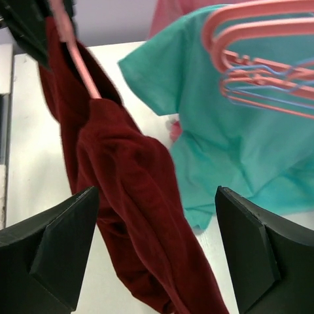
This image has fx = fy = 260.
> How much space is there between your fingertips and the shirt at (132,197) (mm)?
16
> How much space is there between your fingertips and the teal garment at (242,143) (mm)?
354
